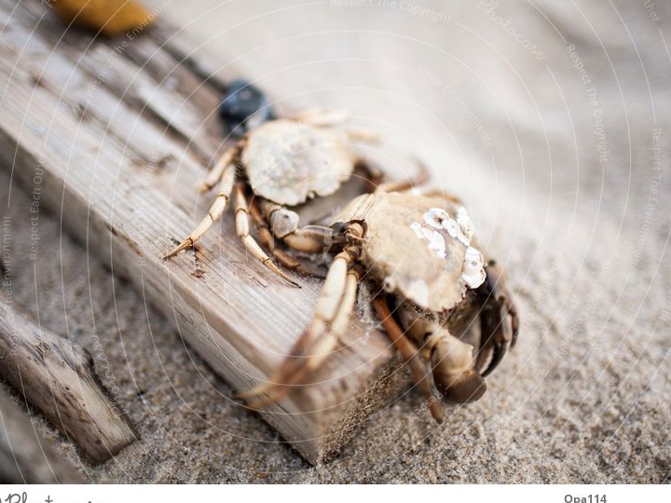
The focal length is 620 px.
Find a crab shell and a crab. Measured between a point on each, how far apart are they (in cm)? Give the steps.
Crab shell: at (417, 247), depth: about 20.5 cm
Crab: at (417, 294), depth: about 19.9 cm
Difference in the image plane: about 1.5 cm
Depth difference = 20.5 - 19.9 = 0.6 cm
Total distance = sqrt(difference in the image plane^2 + depth difference^2) = sqrt(1.5^2 + 0.6^2) = 1.6 cm
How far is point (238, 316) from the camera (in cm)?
20.3
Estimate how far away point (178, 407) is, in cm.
23.7
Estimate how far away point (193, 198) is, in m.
0.241
